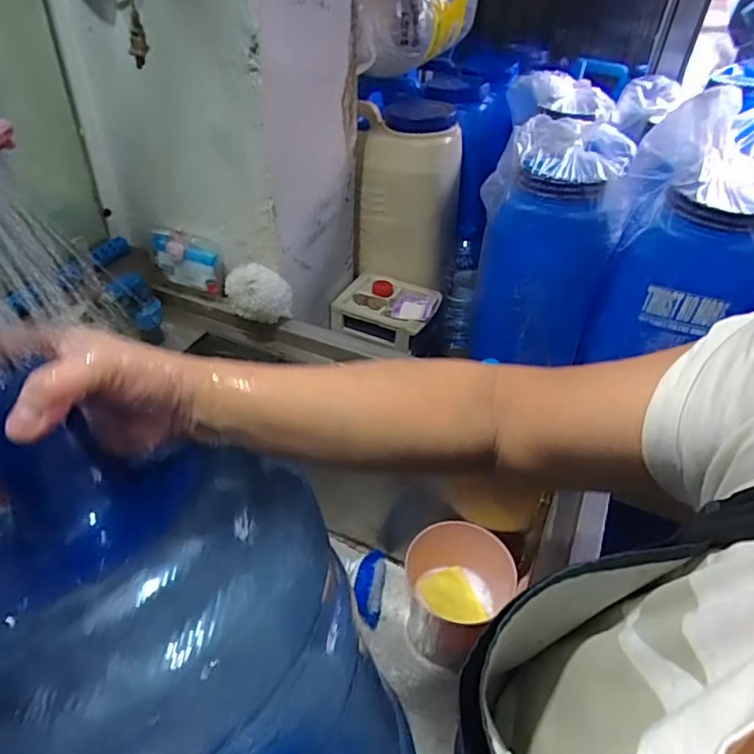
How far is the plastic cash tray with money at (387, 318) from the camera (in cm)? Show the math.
Opposite edges: (338, 295), (429, 324)
Actual span: about 17.2 cm
Apparent span = sqrt((429 - 338)^2 + (324 - 295)^2) = 96 px
Focal length: about 550 px
Distance from the camera = focal length * actual span / apparent span = 550 * 17.2 / 96 = 98.5 cm
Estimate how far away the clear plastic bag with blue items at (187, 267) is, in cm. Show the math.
Opposite edges: (151, 246), (223, 274)
Actual span: about 11.1 cm
Apparent span = sqrt((223 - 151)^2 + (274 - 246)^2) = 77 px
Distance from the camera = focal length * actual span / apparent span = 550 * 11.1 / 77 = 79.3 cm
